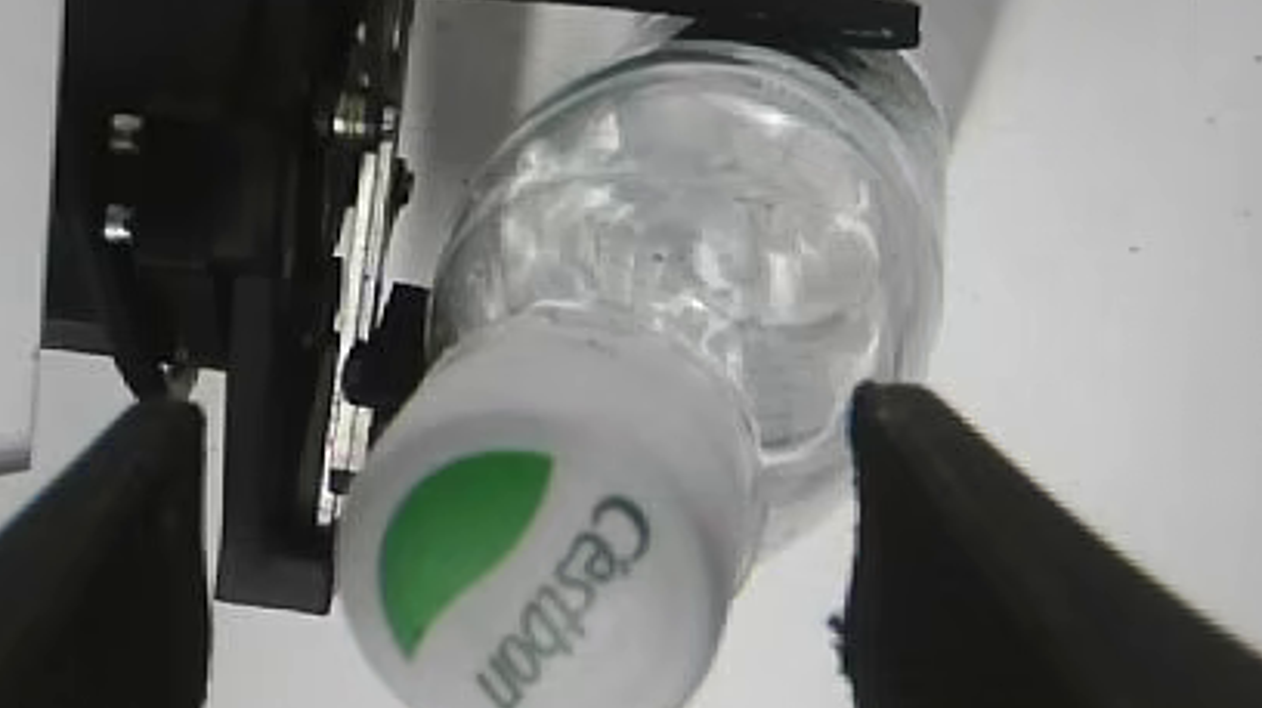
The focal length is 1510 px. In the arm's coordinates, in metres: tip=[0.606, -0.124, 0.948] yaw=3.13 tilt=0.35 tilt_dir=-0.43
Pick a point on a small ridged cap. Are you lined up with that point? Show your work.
Small ridged cap: at (545, 576)
Spot straight below the gripper: (527, 513)
Gap right in the picture ≈ 0.004 m
Gap up in the picture ≈ -0.001 m
Picture right, in the arm's axes = (cos(yaw), sin(yaw)) = (cos(3.13), sin(3.13)) = (-1.000, 0.012)
Picture up, in the arm's axes = (-sin(yaw), cos(yaw)) = (-0.012, -1.000)
Move = gap right * picture right + gap up * picture up = 0.004 * (-1.000, 0.012) + (-0.001) * (-0.012, -1.000) = (-0.004, 0.001) m
Goal = tip + move = (0.606, -0.124) + (-0.004, 0.001) = (0.602, -0.123) m
Length of the move = sqrt((-0.004)^2 + 0.001^2) = 0.004 m
Lined up (within 0.02 m)? 0.004 < 0.02, so yes
